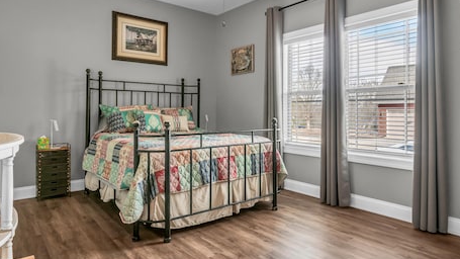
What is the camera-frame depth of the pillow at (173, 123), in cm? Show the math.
Opposite edges: (161, 122), (188, 124)
Actual size across the view ≈ 35.8 cm
Size in the image = sqrt((188 - 161)^2 + (124 - 122)^2) = 27 px
Focal length ≈ 320 px
Distance from the camera = focal length * actual size / size in the image = 320 * 35.8 / 27 = 424.3 cm
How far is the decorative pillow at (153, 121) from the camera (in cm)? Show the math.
Opposite edges: (153, 111), (153, 132)
Actual size across the view ≈ 25.8 cm
Size in the image = 132 - 111 = 21 px
Distance from the camera = focal length * actual size / size in the image = 320 * 25.8 / 21 = 393.1 cm
